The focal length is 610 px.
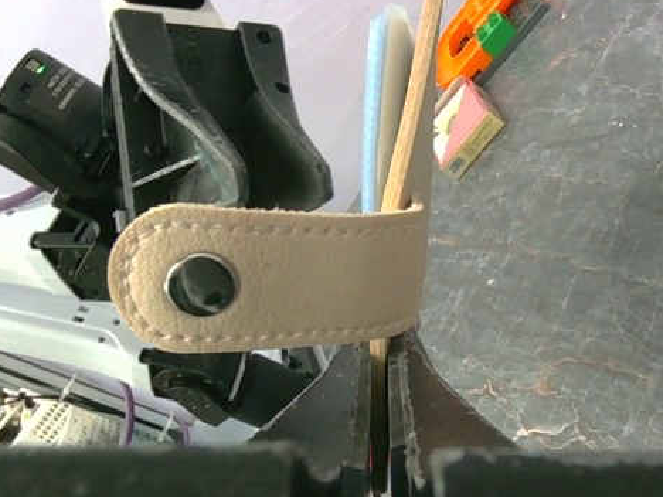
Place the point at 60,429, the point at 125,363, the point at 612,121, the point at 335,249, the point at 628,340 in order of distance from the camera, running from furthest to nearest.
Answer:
the point at 60,429 → the point at 125,363 → the point at 612,121 → the point at 628,340 → the point at 335,249

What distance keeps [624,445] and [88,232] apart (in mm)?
324

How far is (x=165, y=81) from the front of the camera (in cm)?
25.7

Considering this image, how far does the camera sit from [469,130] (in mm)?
518

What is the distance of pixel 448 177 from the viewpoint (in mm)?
551

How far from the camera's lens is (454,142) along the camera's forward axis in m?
0.53

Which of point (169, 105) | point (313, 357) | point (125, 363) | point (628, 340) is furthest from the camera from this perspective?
point (313, 357)

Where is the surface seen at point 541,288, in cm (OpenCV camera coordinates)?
(12.9, 2.4, 36.2)

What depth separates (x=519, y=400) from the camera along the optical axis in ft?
1.09

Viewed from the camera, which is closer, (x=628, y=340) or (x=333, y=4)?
(x=628, y=340)

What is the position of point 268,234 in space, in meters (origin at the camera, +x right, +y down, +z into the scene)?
(-0.009, -0.002, 0.092)

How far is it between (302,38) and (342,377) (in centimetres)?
72.3

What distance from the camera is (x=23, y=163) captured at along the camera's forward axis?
0.35m

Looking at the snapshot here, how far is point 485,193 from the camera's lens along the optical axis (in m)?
0.48

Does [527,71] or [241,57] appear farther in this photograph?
[527,71]

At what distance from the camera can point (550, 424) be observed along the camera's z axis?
304 millimetres

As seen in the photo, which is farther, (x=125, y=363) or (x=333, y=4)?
(x=333, y=4)

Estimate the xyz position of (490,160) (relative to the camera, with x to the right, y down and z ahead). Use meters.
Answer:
(0.133, -0.073, 0.501)

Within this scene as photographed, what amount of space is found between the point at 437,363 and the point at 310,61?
48.4 cm

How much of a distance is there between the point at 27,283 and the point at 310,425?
0.41m

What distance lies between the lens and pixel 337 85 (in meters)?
0.79
